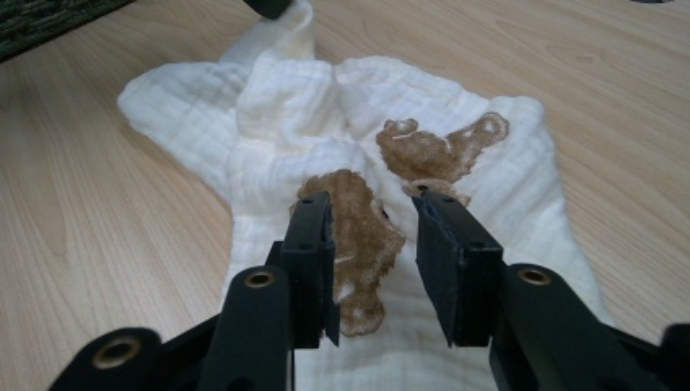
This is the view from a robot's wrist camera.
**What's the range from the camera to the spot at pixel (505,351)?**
69 millimeters

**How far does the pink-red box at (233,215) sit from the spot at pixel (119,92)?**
Not in the image

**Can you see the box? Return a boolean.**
False

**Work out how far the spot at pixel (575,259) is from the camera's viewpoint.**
150 millimeters

